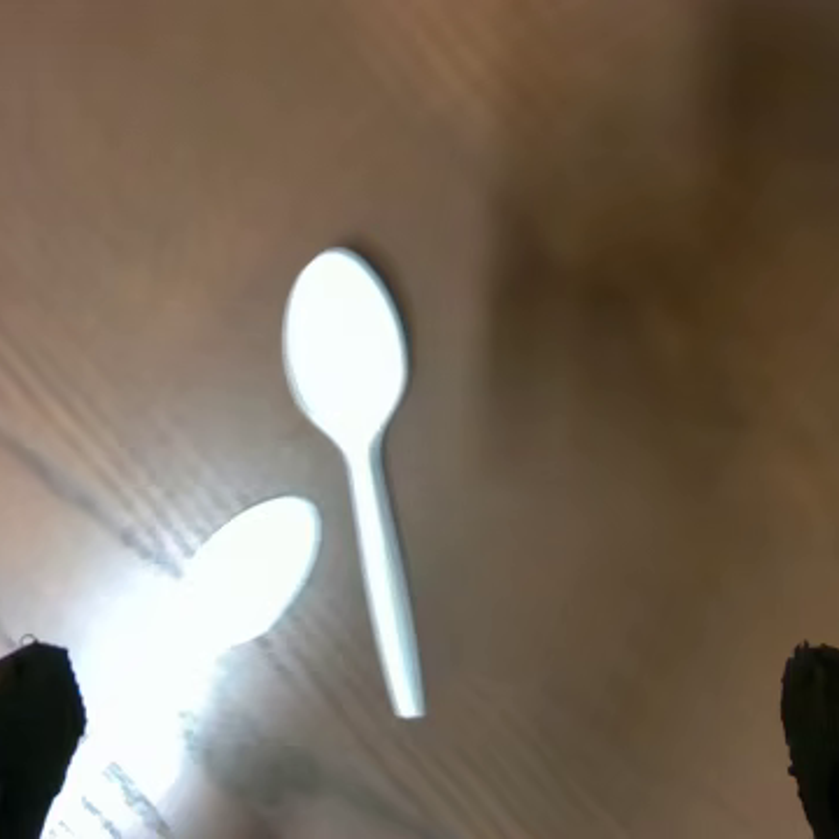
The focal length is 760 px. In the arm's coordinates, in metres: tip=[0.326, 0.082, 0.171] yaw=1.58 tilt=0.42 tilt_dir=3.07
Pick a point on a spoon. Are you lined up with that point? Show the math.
Spoon: at (341, 327)
Spot straight below the gripper: (402, 498)
Offset right in the picture: about -0.022 m
Offset up in the picture: about 0.060 m
Picture right, in the arm's axes = (cos(yaw), sin(yaw)) = (cos(1.58), sin(1.58)) = (-0.009, 1.000)
Picture up, in the arm's axes = (-sin(yaw), cos(yaw)) = (-1.000, -0.009)
Move = offset right * picture right + offset up * picture up = -0.022 * (-0.009, 1.000) + 0.060 * (-1.000, -0.009) = (-0.060, -0.023) m
Target = tip + move = (0.326, 0.082) + (-0.060, -0.023) = (0.266, 0.059) m
Length of the move = sqrt((-0.060)^2 + (-0.023)^2) = 0.064 m
Lined up (within 0.02 m)? 0.064 >= 0.02, so no
